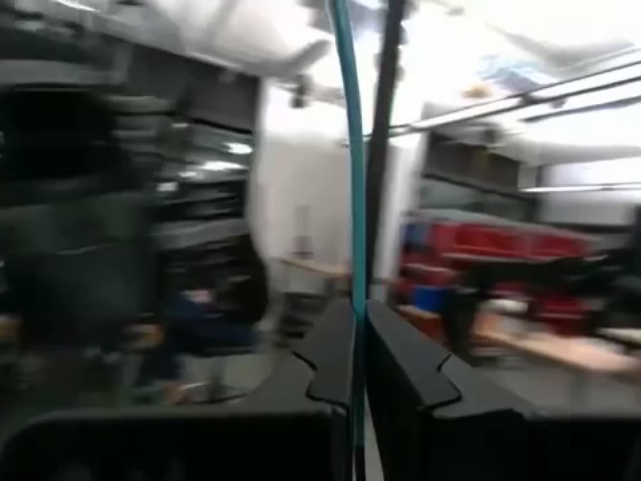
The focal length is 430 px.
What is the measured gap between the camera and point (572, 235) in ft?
15.43

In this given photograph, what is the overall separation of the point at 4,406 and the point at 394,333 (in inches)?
103.47

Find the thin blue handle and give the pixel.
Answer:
(358, 241)

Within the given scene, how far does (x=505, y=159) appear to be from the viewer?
506.8 centimetres

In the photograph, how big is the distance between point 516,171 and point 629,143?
43.79 inches

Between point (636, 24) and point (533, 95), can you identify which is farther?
point (533, 95)

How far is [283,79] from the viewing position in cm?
476.5

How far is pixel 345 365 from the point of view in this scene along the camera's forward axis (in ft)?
0.23

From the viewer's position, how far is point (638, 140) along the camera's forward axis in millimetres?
4251

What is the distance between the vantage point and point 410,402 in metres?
0.07

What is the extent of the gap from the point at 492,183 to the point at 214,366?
3.90 m

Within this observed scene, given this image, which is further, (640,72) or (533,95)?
(533,95)

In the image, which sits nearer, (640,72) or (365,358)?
(365,358)

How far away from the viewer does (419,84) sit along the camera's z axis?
153.75 inches

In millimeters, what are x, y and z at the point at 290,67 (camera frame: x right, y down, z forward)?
(-306, -1750, 4381)

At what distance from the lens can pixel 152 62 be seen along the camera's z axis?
4.51 m

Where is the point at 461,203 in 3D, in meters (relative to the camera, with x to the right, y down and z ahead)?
(1.662, -0.433, 5.115)

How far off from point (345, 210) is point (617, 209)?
2898 millimetres
